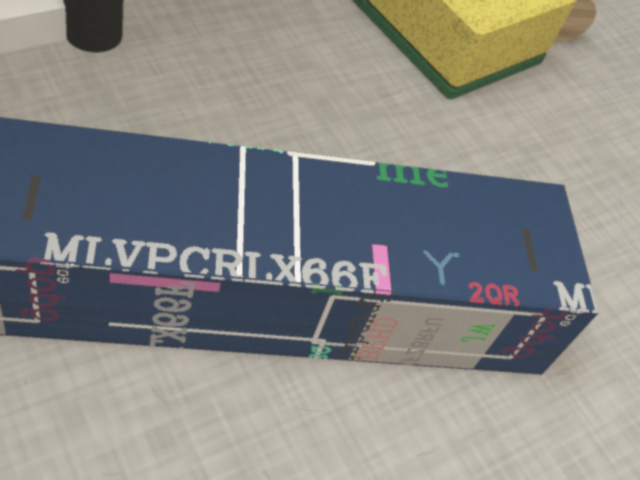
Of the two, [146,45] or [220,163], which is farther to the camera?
[146,45]

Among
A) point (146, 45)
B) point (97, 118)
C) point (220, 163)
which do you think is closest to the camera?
point (220, 163)

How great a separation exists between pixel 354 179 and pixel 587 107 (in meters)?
0.149

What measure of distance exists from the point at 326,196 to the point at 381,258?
2.4 cm

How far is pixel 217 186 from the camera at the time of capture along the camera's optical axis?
8.87 inches

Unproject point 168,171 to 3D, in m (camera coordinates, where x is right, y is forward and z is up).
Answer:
(-0.041, 0.225, 0.019)

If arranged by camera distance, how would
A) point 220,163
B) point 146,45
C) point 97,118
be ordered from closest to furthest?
point 220,163
point 97,118
point 146,45

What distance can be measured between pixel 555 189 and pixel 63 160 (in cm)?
14.3

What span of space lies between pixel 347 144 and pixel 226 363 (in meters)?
0.100

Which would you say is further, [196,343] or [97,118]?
[97,118]

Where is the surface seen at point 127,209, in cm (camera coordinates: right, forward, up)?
(-5.0, 21.5, 0.8)

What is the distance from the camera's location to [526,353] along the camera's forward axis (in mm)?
246

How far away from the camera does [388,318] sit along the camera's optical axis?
0.745ft

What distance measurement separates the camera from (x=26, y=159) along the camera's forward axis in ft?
0.712

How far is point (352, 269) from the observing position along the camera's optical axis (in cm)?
21.8

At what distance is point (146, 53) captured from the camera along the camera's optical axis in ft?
1.002

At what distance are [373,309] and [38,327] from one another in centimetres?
9.1

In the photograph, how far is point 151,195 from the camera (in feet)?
0.718

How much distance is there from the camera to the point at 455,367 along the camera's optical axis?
0.252 m

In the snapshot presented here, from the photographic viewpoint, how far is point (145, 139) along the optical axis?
23.0 cm

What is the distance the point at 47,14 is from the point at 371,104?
0.120m

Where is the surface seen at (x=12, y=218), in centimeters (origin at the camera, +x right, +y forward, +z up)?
(-7.6, 20.6, 0.5)

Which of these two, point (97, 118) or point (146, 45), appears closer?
point (97, 118)
